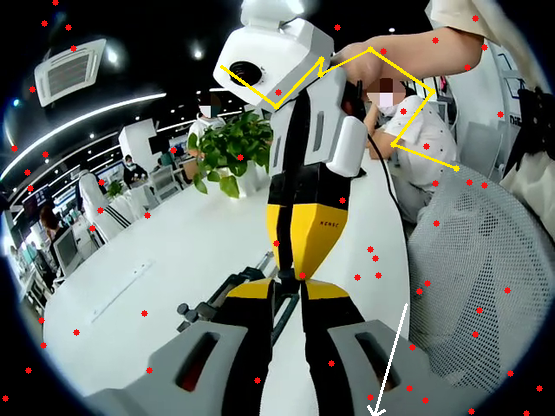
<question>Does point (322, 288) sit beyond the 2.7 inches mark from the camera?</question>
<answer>Yes.</answer>
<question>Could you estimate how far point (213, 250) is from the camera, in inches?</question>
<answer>16.0</answer>
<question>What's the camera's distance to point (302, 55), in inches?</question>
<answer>3.0</answer>
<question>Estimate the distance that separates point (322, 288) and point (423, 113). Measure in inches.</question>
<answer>31.2</answer>
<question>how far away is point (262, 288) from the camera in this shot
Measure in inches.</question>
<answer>3.7</answer>
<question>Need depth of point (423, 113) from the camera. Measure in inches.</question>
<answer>20.1</answer>
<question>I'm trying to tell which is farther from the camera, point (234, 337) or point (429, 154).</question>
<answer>point (429, 154)</answer>
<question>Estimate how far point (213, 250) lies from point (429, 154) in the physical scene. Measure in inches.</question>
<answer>34.1</answer>
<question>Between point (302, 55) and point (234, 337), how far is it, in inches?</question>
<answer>5.2</answer>
